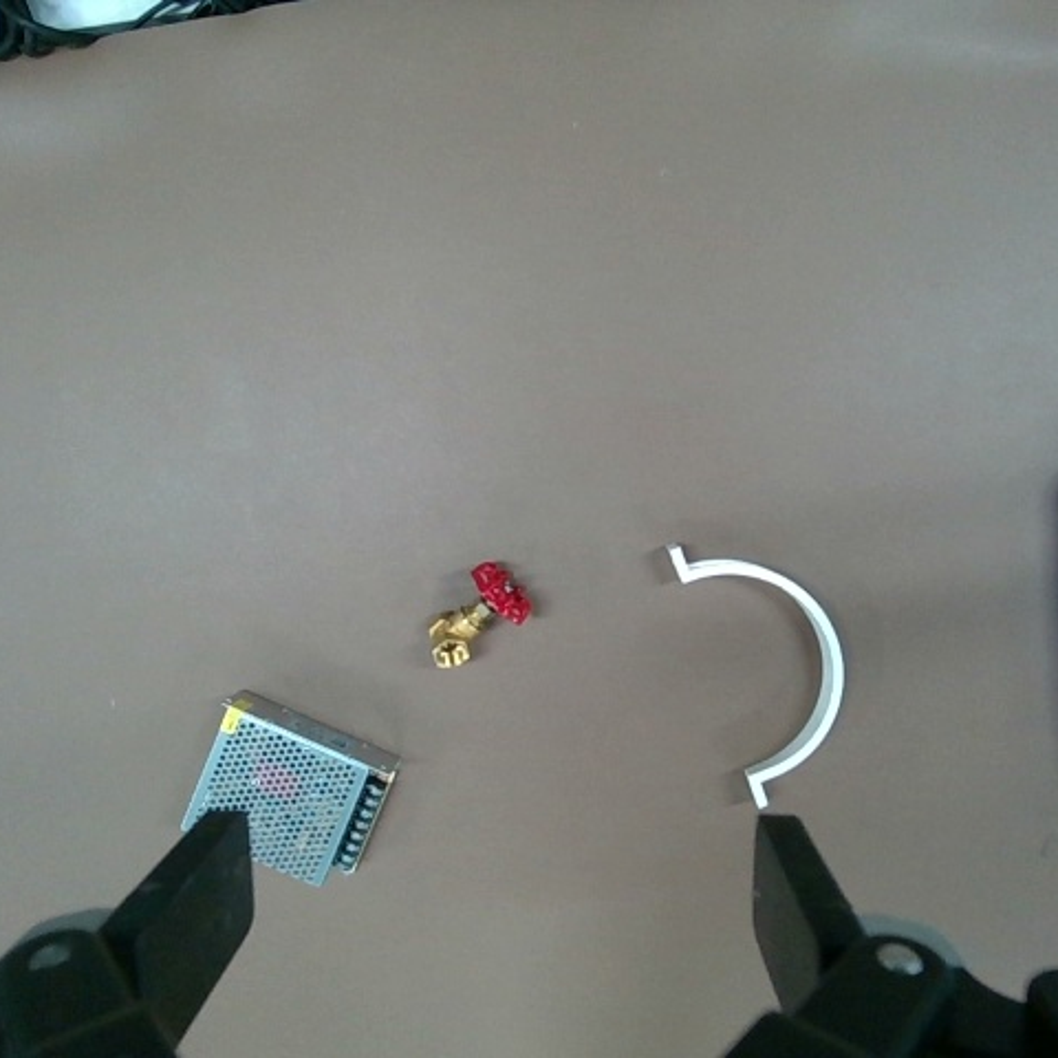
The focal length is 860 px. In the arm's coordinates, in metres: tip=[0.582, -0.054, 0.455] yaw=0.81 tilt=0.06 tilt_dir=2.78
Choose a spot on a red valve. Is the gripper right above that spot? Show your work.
Red valve: at (501, 596)
Spot straight below the gripper: (557, 600)
Offset right in the image ~ -0.037 m
Offset up in the image ~ 0.008 m
Image right, in the arm's axes = (cos(yaw), sin(yaw)) = (cos(0.81), sin(0.81)) = (0.689, 0.724)
Image up, in the arm's axes = (-sin(yaw), cos(yaw)) = (-0.724, 0.689)
Move = offset right * image right + offset up * image up = -0.037 * (0.689, 0.724) + 0.008 * (-0.724, 0.689) = (-0.031, -0.021) m
Target = tip + move = (0.582, -0.054) + (-0.031, -0.021) = (0.551, -0.075) m
Length of the move = sqrt((-0.031)**2 + (-0.021)**2) = 0.037 m
Lined up (within 0.02 m)? 0.037 >= 0.02, so no
